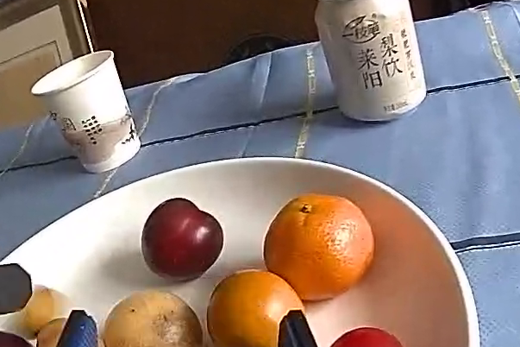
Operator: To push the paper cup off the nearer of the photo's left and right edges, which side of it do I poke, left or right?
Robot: Right.
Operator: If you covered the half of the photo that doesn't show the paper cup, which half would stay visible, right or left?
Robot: Left.
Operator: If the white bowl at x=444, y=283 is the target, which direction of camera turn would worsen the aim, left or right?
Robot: Left.
